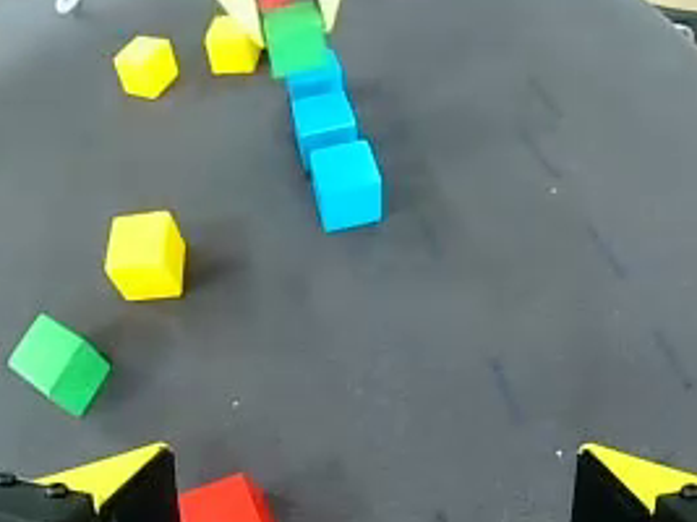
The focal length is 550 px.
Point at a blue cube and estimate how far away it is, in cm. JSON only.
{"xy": [345, 176], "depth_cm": 25.8}
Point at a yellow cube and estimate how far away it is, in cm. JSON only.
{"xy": [144, 251], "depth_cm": 23.1}
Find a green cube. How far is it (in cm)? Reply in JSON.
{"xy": [50, 358], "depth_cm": 19.8}
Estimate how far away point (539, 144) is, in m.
0.316
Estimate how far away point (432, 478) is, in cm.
20.7
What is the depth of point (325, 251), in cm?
26.9
